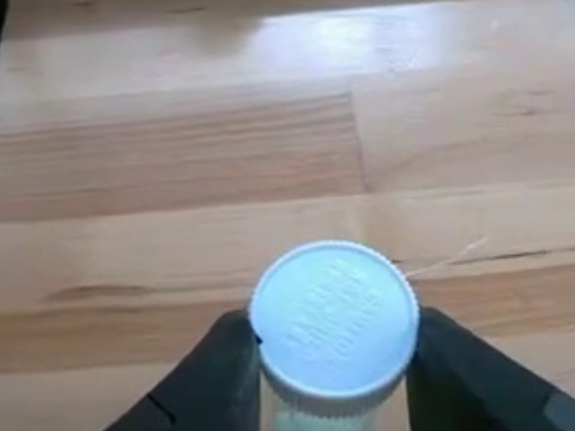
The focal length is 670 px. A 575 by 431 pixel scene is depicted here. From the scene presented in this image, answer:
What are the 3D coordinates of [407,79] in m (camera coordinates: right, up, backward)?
(0.037, 0.042, -0.208)

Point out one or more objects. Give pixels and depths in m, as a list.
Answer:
- white cap (331, 347): 0.098 m

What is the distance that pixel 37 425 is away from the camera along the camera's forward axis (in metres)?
0.158

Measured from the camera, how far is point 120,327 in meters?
0.170

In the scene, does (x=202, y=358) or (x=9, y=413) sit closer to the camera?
(x=202, y=358)

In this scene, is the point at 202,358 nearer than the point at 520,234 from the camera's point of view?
Yes

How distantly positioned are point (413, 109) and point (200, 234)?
7.5cm

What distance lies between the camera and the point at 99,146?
0.200m

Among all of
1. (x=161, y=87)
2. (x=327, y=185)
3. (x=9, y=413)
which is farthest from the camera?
(x=161, y=87)

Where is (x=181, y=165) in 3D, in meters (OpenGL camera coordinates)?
(-0.031, 0.015, -0.195)

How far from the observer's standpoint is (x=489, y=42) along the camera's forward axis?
8.43 inches

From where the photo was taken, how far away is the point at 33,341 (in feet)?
0.553

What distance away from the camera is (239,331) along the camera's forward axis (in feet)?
0.316

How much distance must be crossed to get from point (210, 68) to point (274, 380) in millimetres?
139

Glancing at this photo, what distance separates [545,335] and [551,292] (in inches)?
0.47

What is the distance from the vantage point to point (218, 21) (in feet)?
0.737

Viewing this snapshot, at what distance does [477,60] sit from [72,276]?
0.138 metres

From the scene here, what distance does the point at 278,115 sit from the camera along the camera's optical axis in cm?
20.3
